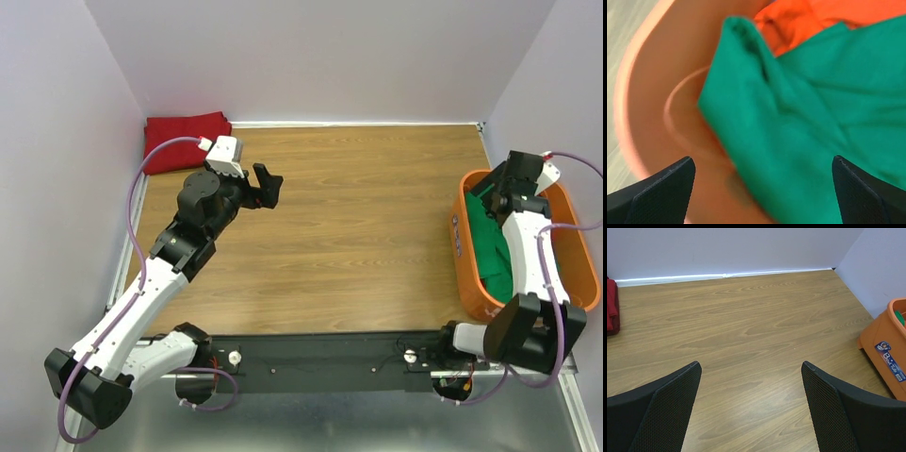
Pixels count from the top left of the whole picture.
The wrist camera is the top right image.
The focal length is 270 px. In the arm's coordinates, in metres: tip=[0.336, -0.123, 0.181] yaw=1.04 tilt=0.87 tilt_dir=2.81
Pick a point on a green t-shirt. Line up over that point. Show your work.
Green t-shirt: at (763, 161)
Where the gripper would land: (782, 151)
Error right in the image ≈ -0.015 m
Error up in the image ≈ -0.008 m
Image right, in the arm's axes = (cos(yaw), sin(yaw)) = (cos(1.04), sin(1.04)) = (0.506, 0.862)
Image up, in the arm's axes = (-sin(yaw), cos(yaw)) = (-0.862, 0.506)
Move = error right × image right + error up × image up = -0.015 × (0.506, 0.862) + (-0.008) × (-0.862, 0.506) = (-0.001, -0.017) m
Goal = tip + move = (0.336, -0.123) + (-0.001, -0.017) = (0.335, -0.140) m
Distance to move = √((-0.001)² + (-0.017)²) = 0.017 m
Already lined up (within 0.02 m)? 0.017 < 0.02, so yes
